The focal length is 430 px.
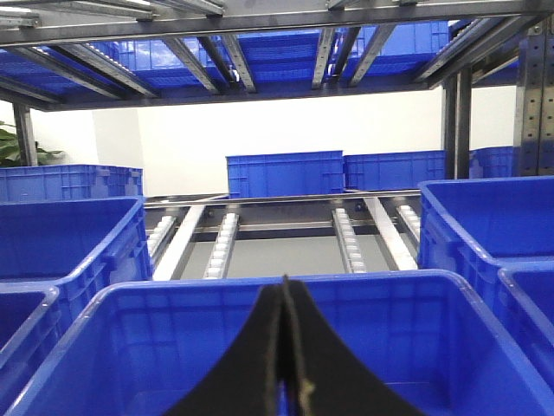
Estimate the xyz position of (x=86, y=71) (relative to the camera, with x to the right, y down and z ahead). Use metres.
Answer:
(-0.747, -0.502, 1.706)

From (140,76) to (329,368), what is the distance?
1.97 metres

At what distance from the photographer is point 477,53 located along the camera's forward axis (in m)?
1.54

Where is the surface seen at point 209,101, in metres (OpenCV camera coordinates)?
(-0.323, -0.476, 2.115)

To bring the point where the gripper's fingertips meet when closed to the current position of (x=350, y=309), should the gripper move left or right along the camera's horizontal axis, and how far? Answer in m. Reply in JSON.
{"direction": "right", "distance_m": 0.089}

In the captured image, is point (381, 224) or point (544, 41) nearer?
point (381, 224)

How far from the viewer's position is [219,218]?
47.18 inches

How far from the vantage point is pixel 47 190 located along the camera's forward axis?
157.8cm

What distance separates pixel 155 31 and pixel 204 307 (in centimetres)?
83.6

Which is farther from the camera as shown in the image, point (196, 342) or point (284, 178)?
point (284, 178)

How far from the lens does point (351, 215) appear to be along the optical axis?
1.20 m

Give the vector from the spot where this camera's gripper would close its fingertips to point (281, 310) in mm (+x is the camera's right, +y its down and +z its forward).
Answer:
(-1, -6, -20)

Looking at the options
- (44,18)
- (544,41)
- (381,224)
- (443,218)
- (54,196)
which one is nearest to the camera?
(443,218)

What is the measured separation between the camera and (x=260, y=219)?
3.943 ft

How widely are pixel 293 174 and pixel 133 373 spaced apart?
109.4 centimetres

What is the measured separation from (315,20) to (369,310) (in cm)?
84.2

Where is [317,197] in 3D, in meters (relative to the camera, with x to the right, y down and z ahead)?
(0.122, -0.003, 1.211)

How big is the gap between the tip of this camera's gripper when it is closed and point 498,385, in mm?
371

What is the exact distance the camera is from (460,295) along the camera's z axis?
0.47 m

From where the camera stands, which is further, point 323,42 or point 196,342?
point 323,42

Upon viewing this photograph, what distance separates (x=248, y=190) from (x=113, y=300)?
1080mm

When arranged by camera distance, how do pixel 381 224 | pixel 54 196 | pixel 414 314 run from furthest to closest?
pixel 54 196, pixel 381 224, pixel 414 314

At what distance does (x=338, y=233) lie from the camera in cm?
104.4

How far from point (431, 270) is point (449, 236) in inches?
6.05

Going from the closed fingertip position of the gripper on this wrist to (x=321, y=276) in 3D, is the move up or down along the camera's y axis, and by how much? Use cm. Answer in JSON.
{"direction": "down", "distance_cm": 6.3}

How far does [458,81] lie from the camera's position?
1.90 metres

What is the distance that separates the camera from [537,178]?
0.82 meters
